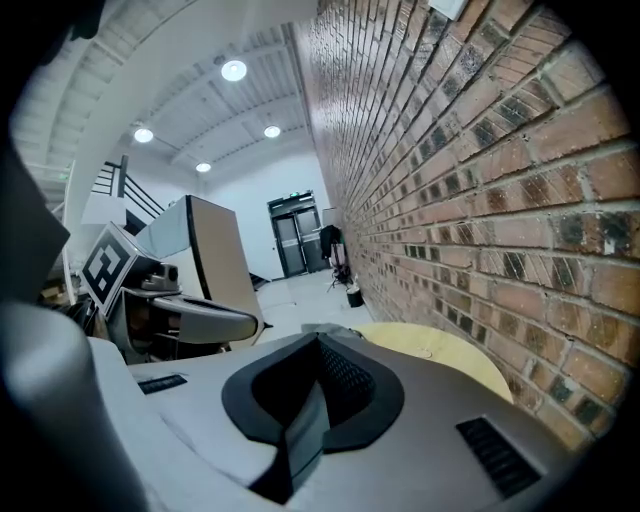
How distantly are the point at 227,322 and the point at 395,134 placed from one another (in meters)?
0.727

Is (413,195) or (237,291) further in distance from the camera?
(237,291)

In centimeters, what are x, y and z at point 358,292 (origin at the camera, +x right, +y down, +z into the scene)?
(71.2, 68.2, 252.2)

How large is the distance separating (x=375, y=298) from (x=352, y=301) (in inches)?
42.30

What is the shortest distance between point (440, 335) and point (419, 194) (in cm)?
45.8

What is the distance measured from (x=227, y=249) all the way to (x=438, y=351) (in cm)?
252.9

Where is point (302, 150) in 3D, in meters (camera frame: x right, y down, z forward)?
(-0.674, -4.733, 6.227)

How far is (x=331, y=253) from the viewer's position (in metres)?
3.967

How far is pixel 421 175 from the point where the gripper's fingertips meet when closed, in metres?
0.540

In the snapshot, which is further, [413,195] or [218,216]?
[218,216]

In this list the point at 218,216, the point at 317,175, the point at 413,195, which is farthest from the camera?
the point at 317,175

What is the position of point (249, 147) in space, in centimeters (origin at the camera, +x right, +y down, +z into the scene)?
(-343.1, -536.1, 644.2)

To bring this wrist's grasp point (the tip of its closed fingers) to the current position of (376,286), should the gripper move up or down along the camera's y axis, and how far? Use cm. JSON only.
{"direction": "down", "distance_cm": 26.9}

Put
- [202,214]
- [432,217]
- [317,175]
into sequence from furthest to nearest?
1. [317,175]
2. [202,214]
3. [432,217]

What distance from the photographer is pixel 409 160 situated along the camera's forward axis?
0.434m

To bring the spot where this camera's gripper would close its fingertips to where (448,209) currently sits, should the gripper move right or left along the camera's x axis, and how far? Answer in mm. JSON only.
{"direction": "right", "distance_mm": 359}

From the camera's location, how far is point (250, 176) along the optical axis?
659.0cm

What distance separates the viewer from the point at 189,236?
1347mm

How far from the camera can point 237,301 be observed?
2.073 metres

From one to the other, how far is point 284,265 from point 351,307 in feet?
15.668

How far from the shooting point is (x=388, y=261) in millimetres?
921

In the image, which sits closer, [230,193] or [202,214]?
[202,214]

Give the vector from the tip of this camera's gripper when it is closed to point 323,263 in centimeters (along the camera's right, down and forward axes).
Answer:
(28.5, 41.0, 654.3)

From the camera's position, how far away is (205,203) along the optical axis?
1699mm

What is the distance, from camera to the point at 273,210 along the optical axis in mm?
6688

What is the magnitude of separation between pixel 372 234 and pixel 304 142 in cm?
715.1

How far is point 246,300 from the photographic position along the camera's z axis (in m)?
2.374
